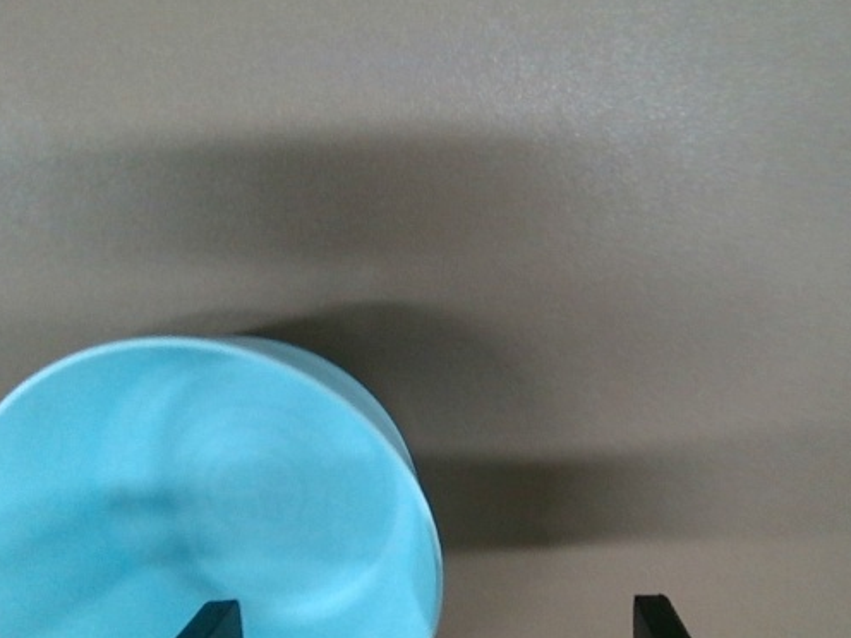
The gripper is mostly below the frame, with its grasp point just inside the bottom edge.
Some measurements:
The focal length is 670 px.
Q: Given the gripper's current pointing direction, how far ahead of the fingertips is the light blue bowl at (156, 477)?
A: approximately 1.6 inches
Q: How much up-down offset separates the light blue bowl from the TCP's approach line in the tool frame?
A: up by 0.9 inches
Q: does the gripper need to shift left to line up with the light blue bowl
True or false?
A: true
